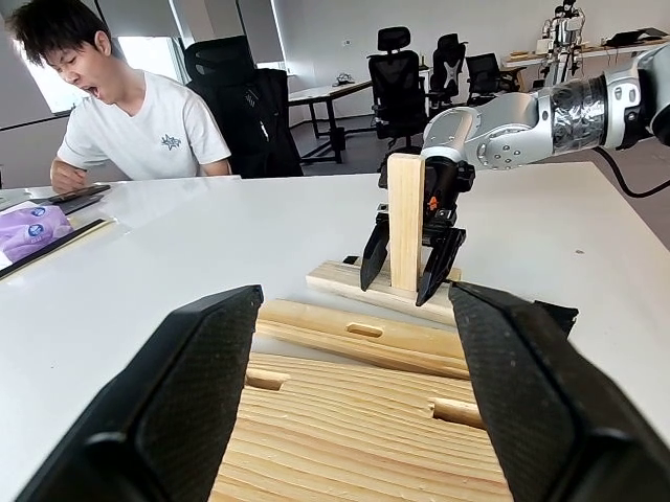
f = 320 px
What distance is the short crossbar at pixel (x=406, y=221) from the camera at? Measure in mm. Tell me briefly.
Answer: 270mm from the camera.
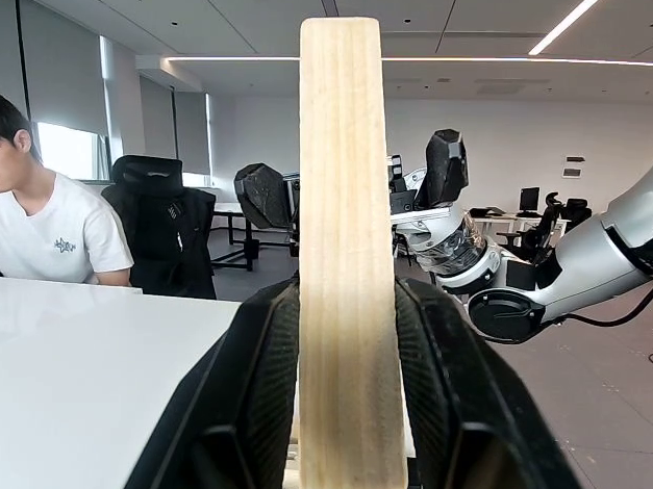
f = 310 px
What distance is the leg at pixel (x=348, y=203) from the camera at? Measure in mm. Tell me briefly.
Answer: 103mm from the camera.
